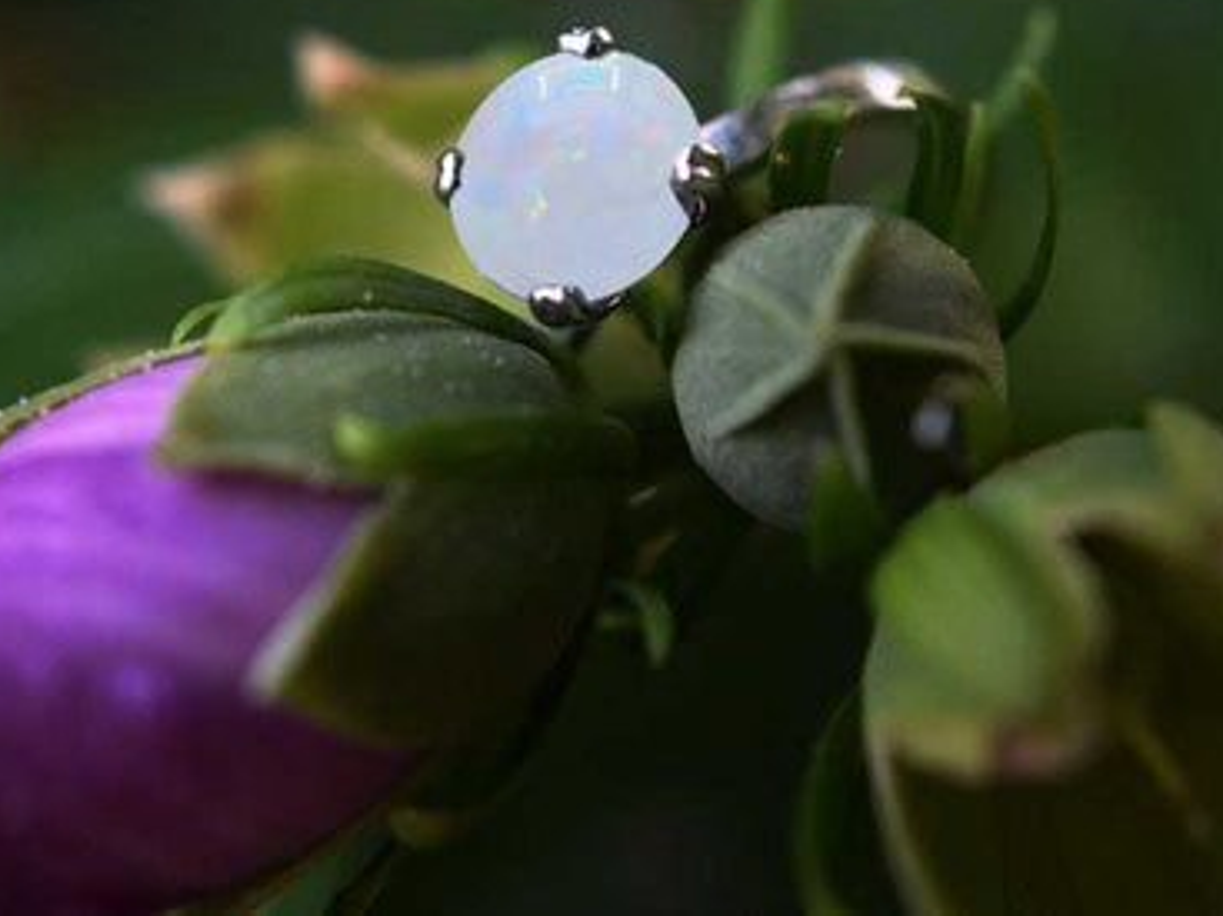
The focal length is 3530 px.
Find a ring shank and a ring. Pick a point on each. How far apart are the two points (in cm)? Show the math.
Ring shank: pixel (808, 91), depth: about 10.1 cm
Ring: pixel (614, 168), depth: about 9.6 cm
Offset across the image: about 0.6 cm
Depth offset = 10.1 - 9.6 = 0.5 cm
Distance = sqrt(offset across the image^2 + depth offset^2) = sqrt(0.6^2 + 0.5^2) = 0.8 cm
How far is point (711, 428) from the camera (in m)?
0.089
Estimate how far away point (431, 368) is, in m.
0.090
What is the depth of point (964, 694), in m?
0.082
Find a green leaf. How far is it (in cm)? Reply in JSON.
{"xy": [354, 384], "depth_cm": 8.8}
